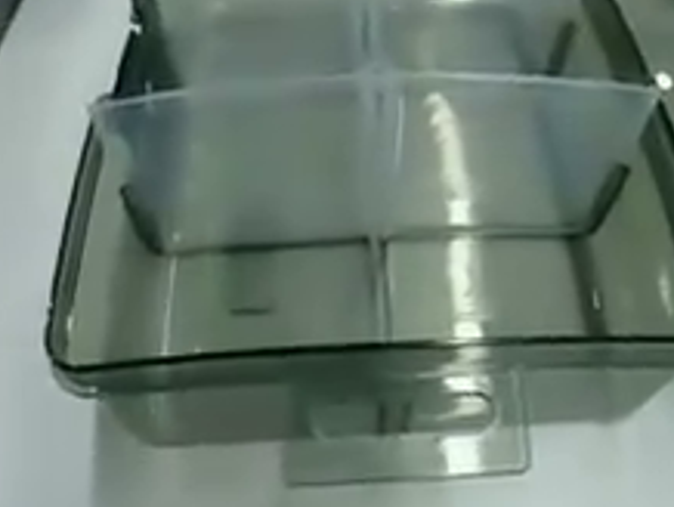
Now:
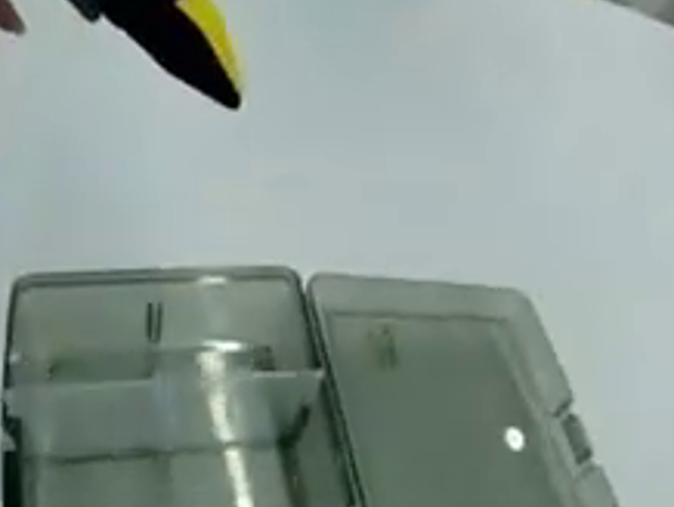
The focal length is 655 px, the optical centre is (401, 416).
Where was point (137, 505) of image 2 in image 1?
[320, 152]
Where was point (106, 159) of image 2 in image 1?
out of view
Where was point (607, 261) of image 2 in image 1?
out of view
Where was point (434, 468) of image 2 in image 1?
out of view
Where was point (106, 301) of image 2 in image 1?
out of view
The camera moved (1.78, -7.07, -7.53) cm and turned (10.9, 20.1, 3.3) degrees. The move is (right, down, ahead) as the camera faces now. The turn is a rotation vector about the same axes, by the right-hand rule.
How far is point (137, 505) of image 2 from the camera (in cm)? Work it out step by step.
Same point in image 1: (320, 152)
Lens distortion: too large to triangulate
Estimated depth ≈ 23.3 cm
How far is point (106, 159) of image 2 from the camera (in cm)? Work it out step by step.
Same point in image 1: out of view, so can't triangulate
Estimated depth ≈ 31.9 cm
